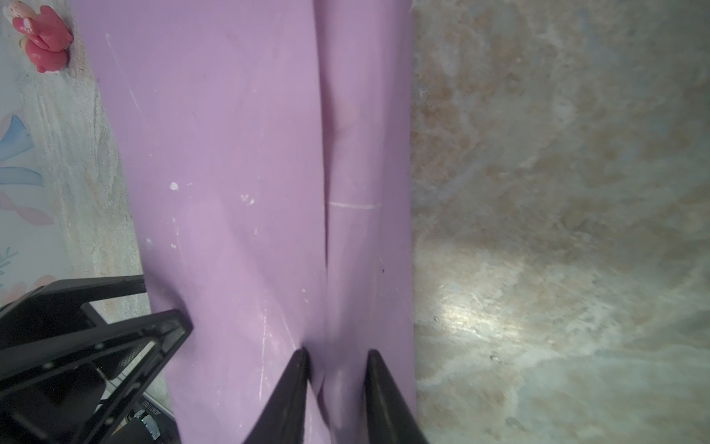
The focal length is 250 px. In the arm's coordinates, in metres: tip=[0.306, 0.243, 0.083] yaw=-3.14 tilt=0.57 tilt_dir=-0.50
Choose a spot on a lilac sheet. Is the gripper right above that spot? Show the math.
Lilac sheet: pixel (255, 96)
Spot straight below the gripper: (334, 364)
Gap right in the picture ≈ -0.023 m
Gap up in the picture ≈ 0.089 m
Picture right, in the arm's axes = (cos(yaw), sin(yaw)) = (cos(-3.14), sin(-3.14)) = (-1.000, -0.002)
Picture up, in the arm's axes = (-sin(yaw), cos(yaw)) = (0.002, -1.000)
Move = gap right × picture right + gap up × picture up = -0.023 × (-1.000, -0.002) + 0.089 × (0.002, -1.000) = (0.023, -0.089) m
Goal = tip + move = (0.306, 0.243) + (0.023, -0.089) = (0.329, 0.154) m
Distance to move = √(0.023² + (-0.089)²) = 0.092 m
Lined up (within 0.02 m)? 0.092 ≥ 0.02, so no
